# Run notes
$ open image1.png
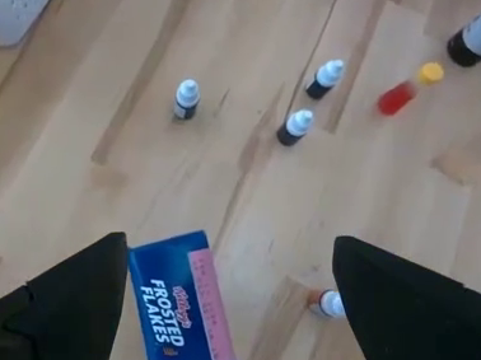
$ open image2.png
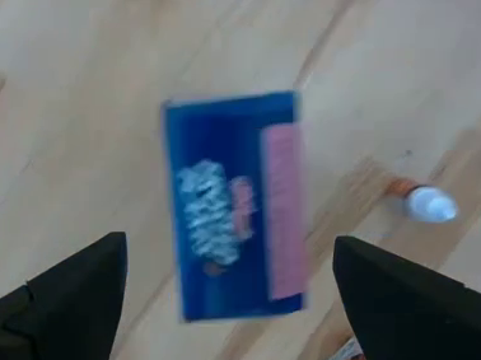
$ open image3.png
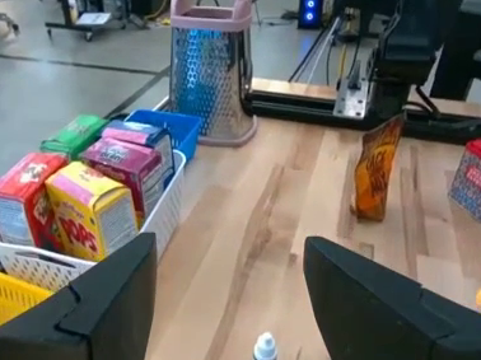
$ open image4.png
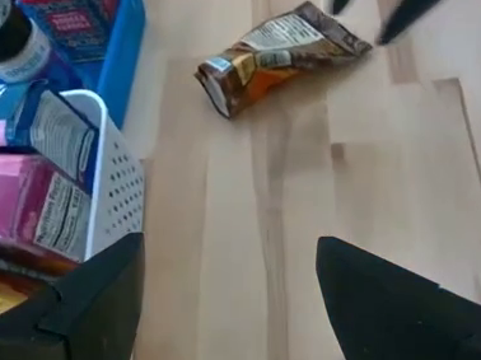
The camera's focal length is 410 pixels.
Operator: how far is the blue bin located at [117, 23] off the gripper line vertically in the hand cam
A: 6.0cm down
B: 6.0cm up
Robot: B
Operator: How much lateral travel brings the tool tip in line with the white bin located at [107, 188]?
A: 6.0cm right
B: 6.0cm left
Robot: B
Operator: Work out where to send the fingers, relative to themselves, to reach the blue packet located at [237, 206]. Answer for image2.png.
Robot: 0.3cm right, then 0.5cm up, then 1.7cm forward
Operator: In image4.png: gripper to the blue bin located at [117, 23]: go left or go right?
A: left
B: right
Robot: A
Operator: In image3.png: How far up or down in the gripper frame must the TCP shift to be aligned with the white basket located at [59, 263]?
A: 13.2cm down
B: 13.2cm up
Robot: A
